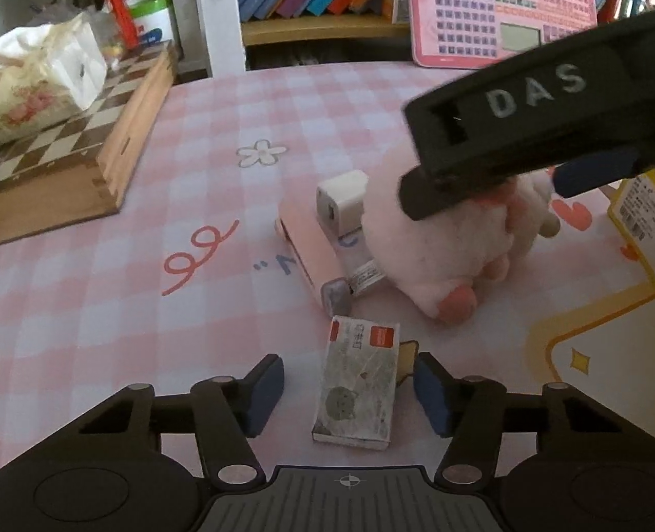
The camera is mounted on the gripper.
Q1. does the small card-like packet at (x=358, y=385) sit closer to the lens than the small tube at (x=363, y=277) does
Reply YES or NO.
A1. YES

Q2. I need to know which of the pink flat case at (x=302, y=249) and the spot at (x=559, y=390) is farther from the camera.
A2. The pink flat case at (x=302, y=249)

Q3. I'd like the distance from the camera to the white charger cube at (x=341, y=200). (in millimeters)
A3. Around 203 mm

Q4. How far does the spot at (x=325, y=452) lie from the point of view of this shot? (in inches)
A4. Around 5.7 in

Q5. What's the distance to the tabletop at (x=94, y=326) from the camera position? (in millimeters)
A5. Around 185 mm

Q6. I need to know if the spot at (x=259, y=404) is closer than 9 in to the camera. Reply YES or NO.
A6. YES

